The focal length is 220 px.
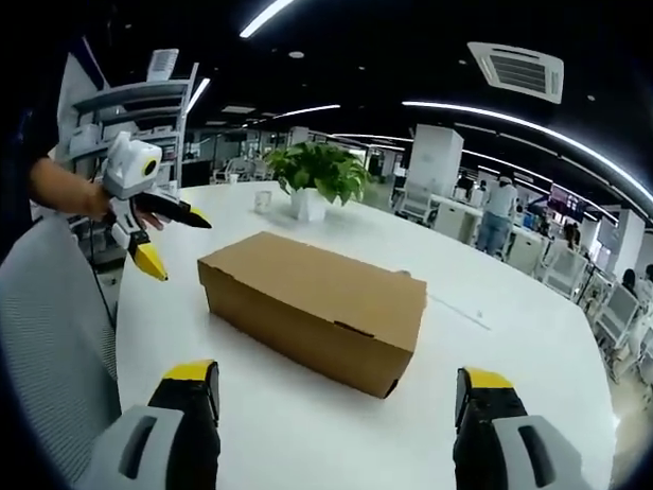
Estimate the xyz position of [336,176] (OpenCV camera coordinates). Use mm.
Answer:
(33, -238, 753)

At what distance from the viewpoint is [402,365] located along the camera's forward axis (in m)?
0.18

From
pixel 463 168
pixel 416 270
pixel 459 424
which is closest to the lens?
pixel 459 424

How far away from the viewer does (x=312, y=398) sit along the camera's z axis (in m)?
0.20

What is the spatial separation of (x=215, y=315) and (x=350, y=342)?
8.80 inches

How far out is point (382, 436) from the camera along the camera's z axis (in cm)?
16.1

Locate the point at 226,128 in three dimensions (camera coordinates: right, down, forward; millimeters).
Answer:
(-2996, -3507, 5568)

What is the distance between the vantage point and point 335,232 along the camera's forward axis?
750 millimetres

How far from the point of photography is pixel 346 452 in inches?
5.64

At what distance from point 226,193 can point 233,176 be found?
1.558ft

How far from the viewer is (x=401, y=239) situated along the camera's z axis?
79.3 centimetres

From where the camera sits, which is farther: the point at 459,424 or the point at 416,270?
the point at 416,270

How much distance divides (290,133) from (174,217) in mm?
6721

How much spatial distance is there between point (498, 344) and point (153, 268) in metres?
0.55

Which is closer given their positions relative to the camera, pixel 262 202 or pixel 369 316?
pixel 369 316

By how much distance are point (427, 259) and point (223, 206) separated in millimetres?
871

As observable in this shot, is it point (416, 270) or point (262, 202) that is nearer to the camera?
point (416, 270)

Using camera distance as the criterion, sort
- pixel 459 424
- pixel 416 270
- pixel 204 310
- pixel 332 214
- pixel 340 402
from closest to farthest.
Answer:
1. pixel 459 424
2. pixel 340 402
3. pixel 204 310
4. pixel 416 270
5. pixel 332 214

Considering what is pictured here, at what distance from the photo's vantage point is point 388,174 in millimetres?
5614

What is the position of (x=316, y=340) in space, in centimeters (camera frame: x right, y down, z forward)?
(-1.1, 10.1, 22.1)

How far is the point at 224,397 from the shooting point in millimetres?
183

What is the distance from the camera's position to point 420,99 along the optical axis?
3.36m

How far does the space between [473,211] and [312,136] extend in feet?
16.30
